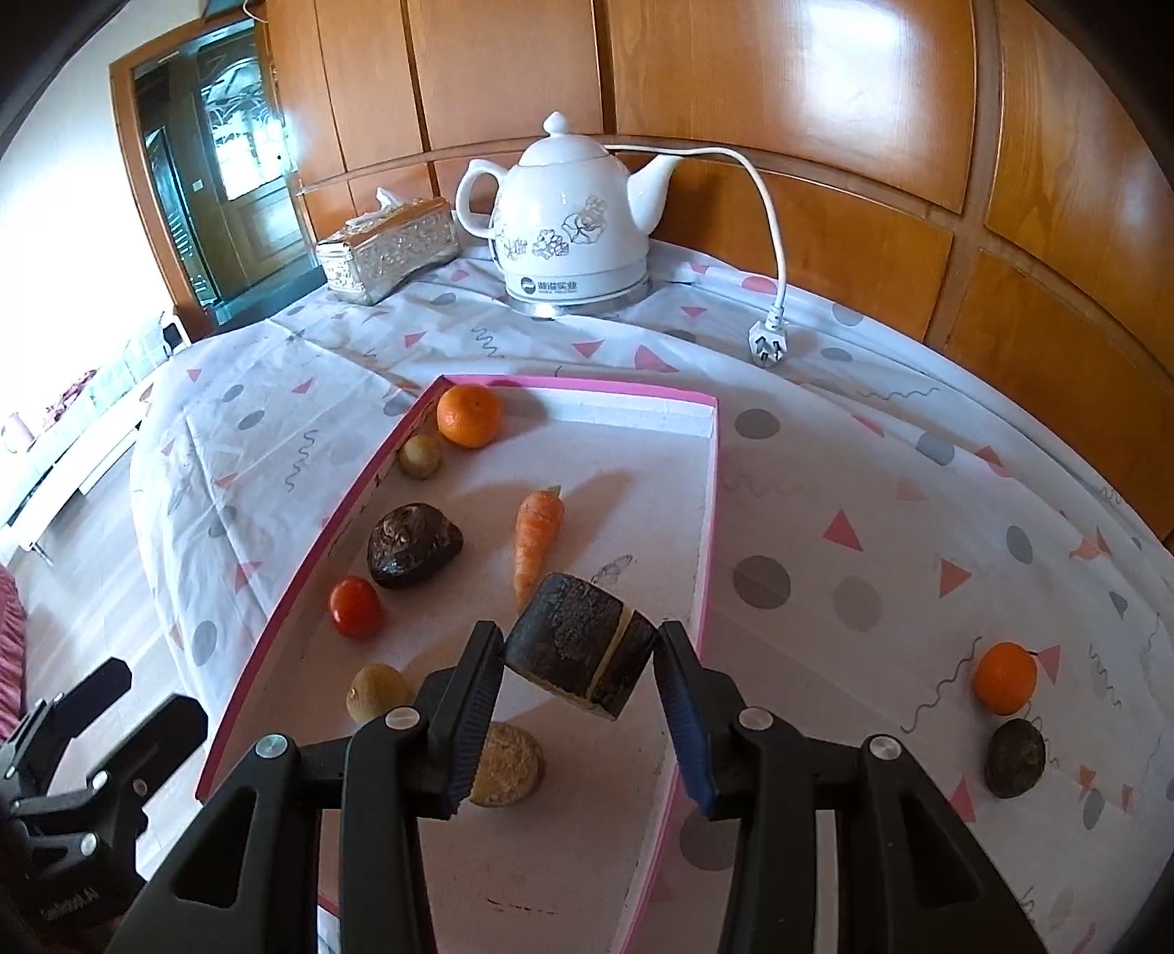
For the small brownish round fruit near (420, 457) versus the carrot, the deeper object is the small brownish round fruit.
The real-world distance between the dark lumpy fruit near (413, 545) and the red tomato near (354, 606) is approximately 4.0 centimetres.
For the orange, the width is 4.0 centimetres.
